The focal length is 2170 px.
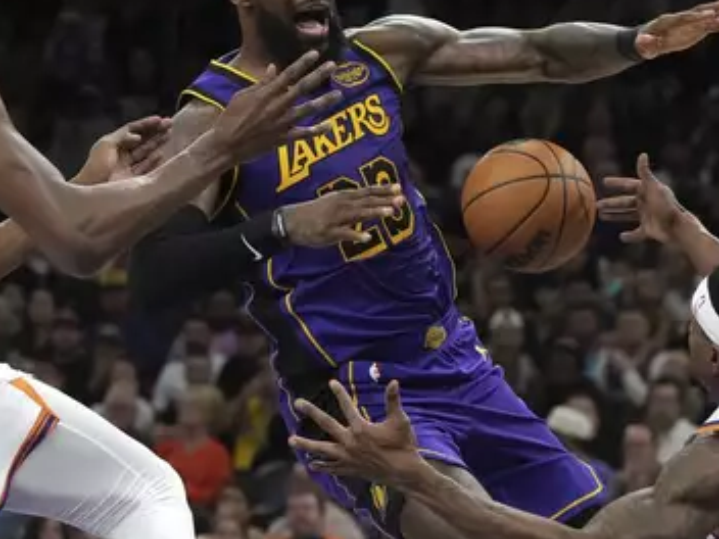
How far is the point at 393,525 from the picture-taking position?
6457mm

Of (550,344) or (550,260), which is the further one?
(550,344)

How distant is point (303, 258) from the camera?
663 cm

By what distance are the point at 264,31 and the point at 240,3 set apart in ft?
0.42

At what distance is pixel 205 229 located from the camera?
6421 millimetres

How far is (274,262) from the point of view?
6.64 metres

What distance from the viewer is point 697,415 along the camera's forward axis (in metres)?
11.6

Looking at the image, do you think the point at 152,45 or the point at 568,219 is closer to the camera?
the point at 568,219

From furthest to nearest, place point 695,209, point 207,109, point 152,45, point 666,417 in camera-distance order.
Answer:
1. point 152,45
2. point 695,209
3. point 666,417
4. point 207,109

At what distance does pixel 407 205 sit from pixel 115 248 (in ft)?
6.05

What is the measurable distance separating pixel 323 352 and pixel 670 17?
5.06 feet

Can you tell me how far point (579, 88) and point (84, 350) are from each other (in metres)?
4.70

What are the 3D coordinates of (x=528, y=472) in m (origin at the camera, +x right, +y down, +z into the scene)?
(0.52, 0.63, 6.69)

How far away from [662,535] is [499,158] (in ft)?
6.86

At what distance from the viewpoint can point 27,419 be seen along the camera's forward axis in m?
4.99

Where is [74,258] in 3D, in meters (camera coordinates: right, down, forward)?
(-0.65, -0.03, 4.91)

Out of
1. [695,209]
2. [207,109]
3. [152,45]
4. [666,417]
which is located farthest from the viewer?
[152,45]

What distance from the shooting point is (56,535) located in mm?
10734

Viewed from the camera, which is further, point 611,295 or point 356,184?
point 611,295

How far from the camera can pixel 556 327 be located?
12795mm

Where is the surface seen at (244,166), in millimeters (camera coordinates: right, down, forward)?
(-348, -311, 6547)

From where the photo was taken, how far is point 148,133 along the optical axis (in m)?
5.77

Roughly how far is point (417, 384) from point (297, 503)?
14.1 feet
